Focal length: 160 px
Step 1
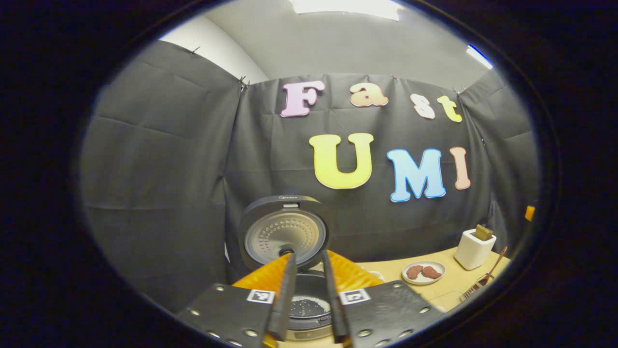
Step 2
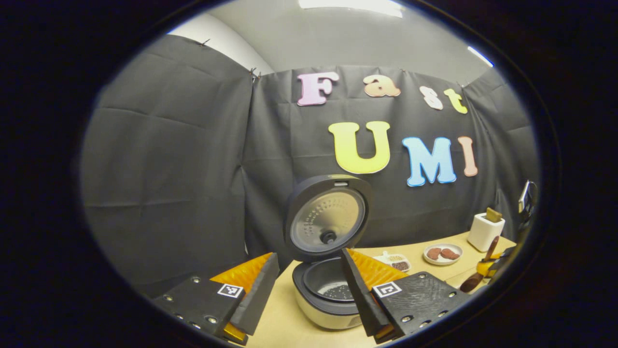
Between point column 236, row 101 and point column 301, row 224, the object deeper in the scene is point column 236, row 101.
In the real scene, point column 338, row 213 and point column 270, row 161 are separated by 0.621 metres, point to point.
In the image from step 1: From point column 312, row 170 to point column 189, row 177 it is 0.675 metres.
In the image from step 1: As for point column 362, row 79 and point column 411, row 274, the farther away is point column 362, row 79.
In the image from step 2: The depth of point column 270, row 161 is 0.880 metres.
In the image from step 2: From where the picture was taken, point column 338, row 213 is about 0.381 metres away.
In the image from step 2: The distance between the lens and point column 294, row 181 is 0.846 metres.
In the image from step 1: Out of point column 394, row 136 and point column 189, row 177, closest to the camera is point column 189, row 177.
